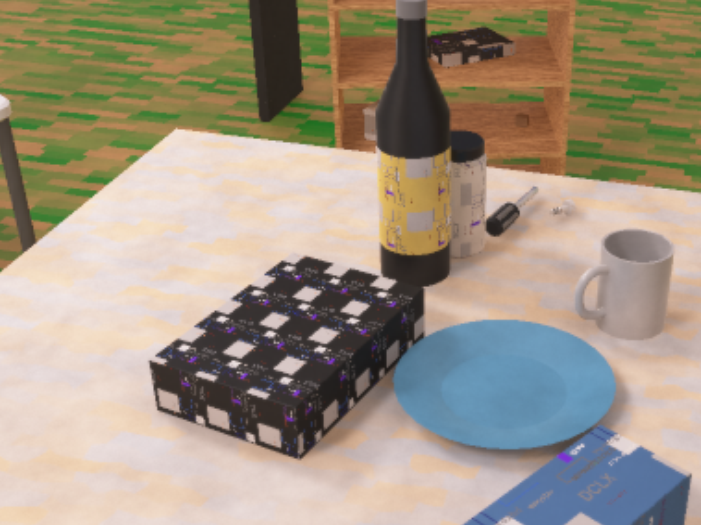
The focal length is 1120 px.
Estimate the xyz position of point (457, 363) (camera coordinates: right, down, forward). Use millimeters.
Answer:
(102, 96, 1072)

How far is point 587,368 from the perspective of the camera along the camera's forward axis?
1041 millimetres

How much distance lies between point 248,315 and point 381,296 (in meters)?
0.126

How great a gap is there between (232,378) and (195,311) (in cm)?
21.8

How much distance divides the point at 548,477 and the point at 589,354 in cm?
25.7

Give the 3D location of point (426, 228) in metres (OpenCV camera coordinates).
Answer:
(0.079, -0.036, 1.174)

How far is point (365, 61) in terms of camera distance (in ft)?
8.632

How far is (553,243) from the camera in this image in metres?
1.283

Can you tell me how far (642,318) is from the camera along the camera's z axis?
3.569 ft

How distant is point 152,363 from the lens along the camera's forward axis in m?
1.011

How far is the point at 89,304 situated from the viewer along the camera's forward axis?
1.206 m

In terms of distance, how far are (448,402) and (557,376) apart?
11.1 cm

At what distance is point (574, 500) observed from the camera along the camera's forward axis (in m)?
0.801

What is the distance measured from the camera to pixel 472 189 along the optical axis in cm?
121.3
